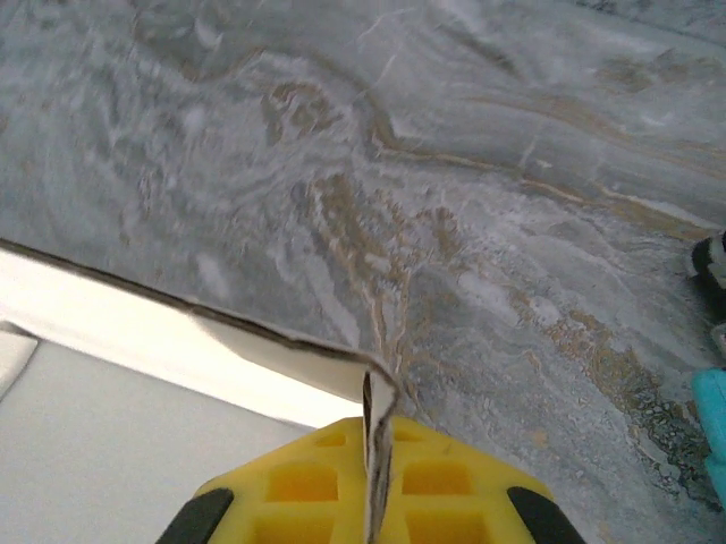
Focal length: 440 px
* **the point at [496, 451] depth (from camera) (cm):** 22
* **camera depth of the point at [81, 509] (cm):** 23
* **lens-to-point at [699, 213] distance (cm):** 24
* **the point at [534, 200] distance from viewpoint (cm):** 26
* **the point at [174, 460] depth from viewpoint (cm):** 24
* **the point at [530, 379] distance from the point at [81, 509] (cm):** 24
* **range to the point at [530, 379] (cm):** 23
